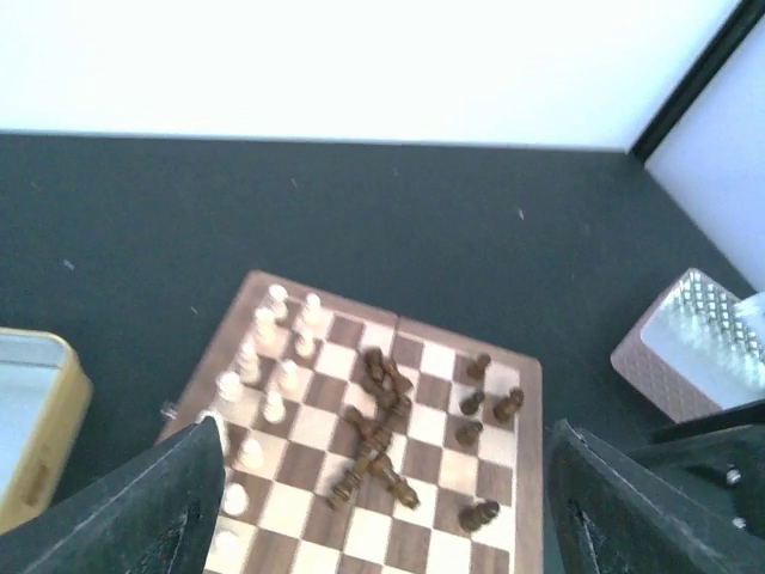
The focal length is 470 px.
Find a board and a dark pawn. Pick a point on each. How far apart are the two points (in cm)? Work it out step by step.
Board: at (291, 532), depth ≈ 30.8 cm
Dark pawn: at (479, 514), depth ≈ 32.9 cm
Offset across the image ≈ 12.9 cm
Depth offset = 32.9 - 30.8 = 2.1 cm
Distance = √(offset across the image² + depth offset²) = √(12.9² + 2.1²) = 13.1 cm
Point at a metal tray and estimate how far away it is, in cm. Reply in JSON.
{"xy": [689, 355], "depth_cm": 53.4}
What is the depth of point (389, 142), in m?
0.67
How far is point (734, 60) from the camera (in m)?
0.70
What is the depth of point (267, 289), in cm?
42.5
